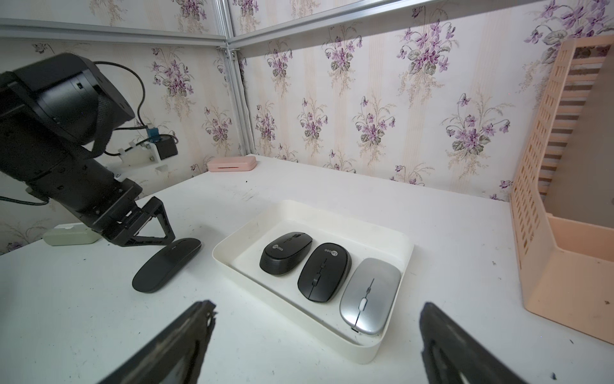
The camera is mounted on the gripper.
Question: Any idea how wide the end black mouse seen at [286, 251] is (m)?
Answer: About 0.054 m

Question: I'd like the distance from the camera to the slim black mouse seen at [173, 256]. Use m.
Answer: About 0.365 m

Question: Need the closer of the tall peach lattice file organiser and the end black mouse seen at [286, 251] to the camera.
Answer: The tall peach lattice file organiser

Question: For this image, determine the depth of the silver mouse seen at [367, 299]. Use m.
Answer: About 0.267 m

Question: What is the distance between the camera and the shallow white tray (m)?
Answer: About 0.379 m

